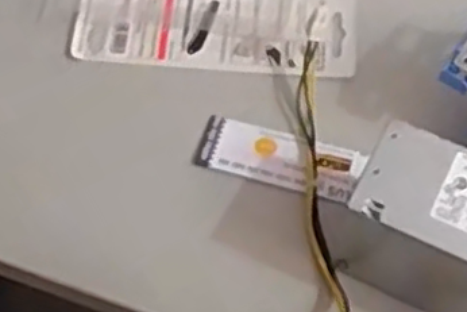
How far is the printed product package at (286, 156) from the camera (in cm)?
50.9
